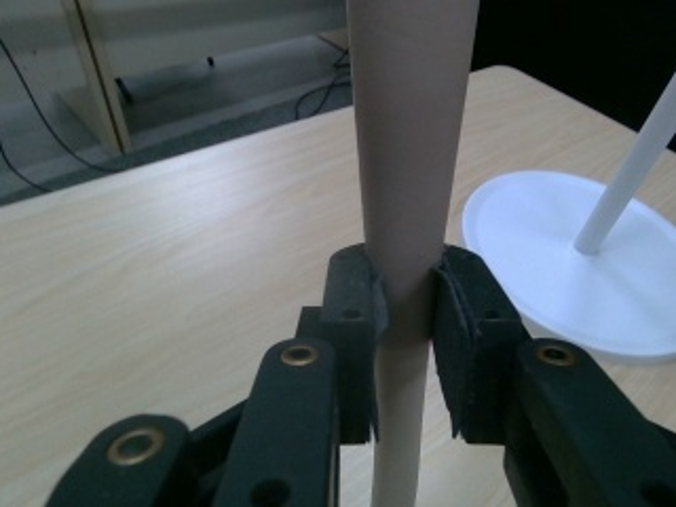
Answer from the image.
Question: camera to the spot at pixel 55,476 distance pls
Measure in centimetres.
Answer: Around 23.4 centimetres.

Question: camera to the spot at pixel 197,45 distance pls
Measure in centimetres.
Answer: Around 141.2 centimetres.

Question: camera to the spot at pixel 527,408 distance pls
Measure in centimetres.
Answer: Around 6.8 centimetres.

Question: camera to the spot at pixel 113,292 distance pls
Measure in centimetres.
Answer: Around 31.4 centimetres.

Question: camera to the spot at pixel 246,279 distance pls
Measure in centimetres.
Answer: Around 33.1 centimetres.

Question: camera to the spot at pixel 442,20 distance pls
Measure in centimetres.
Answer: Around 6.4 centimetres.

